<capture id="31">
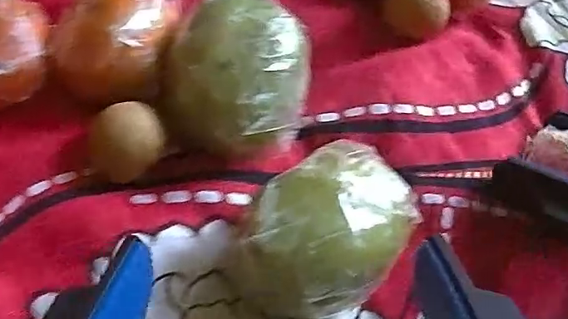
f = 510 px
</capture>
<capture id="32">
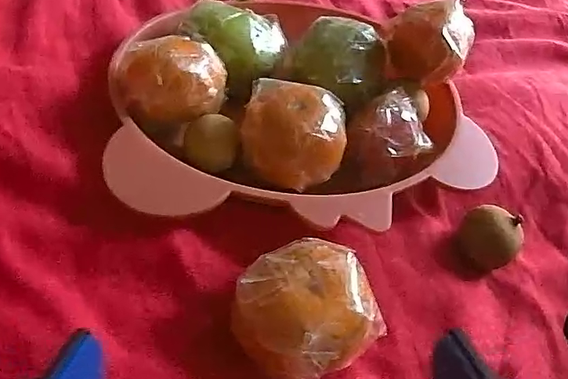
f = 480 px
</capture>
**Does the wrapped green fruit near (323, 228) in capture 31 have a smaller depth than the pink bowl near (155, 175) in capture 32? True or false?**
True

